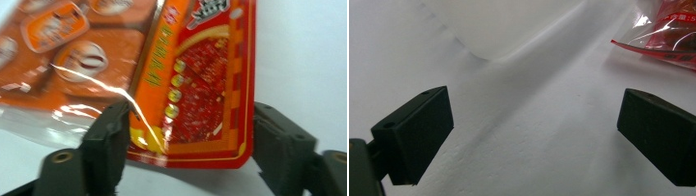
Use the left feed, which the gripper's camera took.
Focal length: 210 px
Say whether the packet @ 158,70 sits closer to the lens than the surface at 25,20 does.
yes

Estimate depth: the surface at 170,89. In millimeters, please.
Close to 145 mm.

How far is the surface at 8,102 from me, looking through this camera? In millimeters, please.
162 mm.

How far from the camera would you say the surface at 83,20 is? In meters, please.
Around 0.176 m.

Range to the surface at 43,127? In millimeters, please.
About 155 mm from the camera.

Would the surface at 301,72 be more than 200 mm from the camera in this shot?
no

